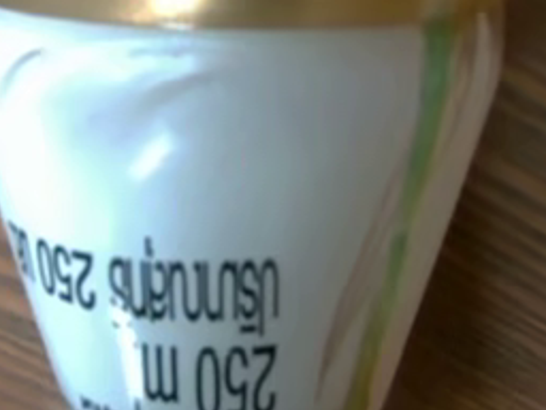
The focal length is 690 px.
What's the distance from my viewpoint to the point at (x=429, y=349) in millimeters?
about 157 millimeters
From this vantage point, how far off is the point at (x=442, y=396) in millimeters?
about 162 millimeters
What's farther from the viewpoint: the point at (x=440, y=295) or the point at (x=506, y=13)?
the point at (x=440, y=295)
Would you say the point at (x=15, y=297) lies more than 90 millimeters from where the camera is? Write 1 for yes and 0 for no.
1
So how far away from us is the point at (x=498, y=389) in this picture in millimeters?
about 158 millimeters
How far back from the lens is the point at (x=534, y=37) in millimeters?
about 122 millimeters
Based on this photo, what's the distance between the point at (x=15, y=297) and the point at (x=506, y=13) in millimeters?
about 139 millimeters
